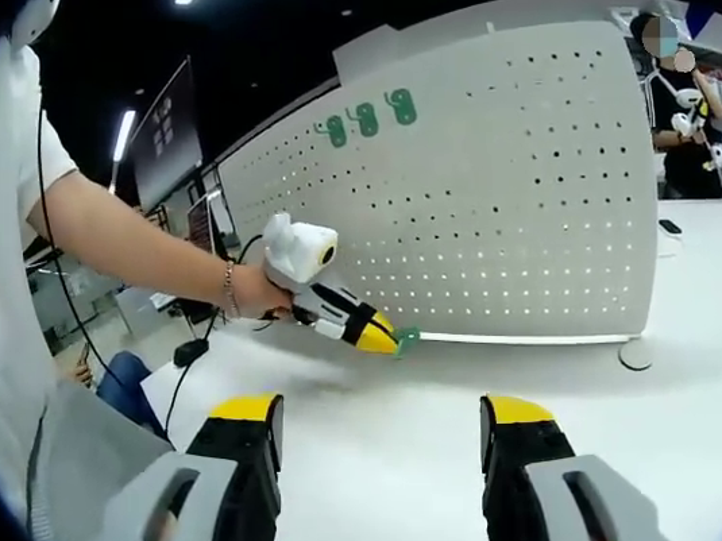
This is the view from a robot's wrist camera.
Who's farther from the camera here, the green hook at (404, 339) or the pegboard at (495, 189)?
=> the green hook
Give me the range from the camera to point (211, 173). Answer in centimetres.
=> 504.1 centimetres
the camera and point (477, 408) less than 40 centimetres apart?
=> yes
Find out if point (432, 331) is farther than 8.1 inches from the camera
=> yes
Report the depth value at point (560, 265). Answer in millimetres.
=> 261 millimetres
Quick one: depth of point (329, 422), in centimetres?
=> 30.1 centimetres
